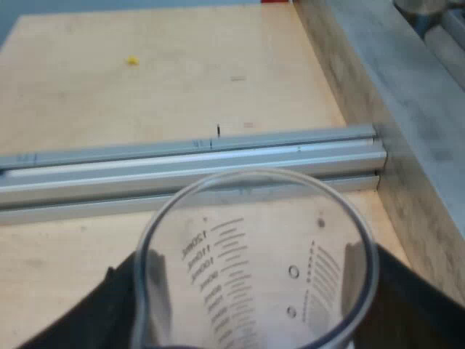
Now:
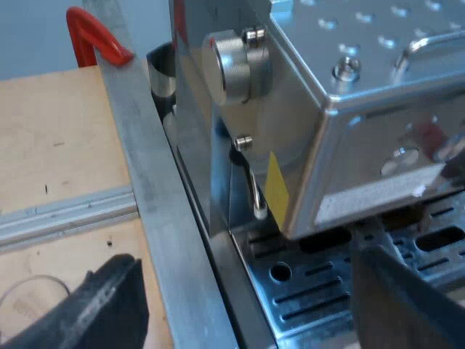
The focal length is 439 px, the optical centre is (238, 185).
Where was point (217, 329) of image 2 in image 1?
out of view
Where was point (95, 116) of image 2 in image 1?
[290, 52]
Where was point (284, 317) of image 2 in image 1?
out of view
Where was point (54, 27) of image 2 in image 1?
out of view
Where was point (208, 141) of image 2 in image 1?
out of view
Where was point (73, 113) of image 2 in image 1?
[258, 46]
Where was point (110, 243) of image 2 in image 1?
[326, 222]
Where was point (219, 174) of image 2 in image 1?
out of view
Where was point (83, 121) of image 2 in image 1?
[272, 56]
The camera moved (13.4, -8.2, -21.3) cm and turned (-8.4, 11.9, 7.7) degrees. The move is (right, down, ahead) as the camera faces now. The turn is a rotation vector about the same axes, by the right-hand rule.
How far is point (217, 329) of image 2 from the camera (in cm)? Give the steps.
Same point in image 1: out of view, so can't triangulate
Depth ≈ 37.3 cm
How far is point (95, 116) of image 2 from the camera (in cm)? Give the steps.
Same point in image 1: (290, 52)
Lens distortion: small
Corrected for the turn = (290, 52) rotated by (8.4, -11.9, -7.7) degrees = (175, -22)
Shift in y = -22 − 116 = -138 px
Pixels from centre = -22 − 185 = -207 px
Depth = (focal length × move down − pixels from centre × move ahead) ÷ shift = (439 × (-8.2) − (-207) × (-21.3)) ÷ (-138) = (-3599.8 − 4409.1) ÷ (-138) = -8008.9 ÷ (-138) = 58.0 cm
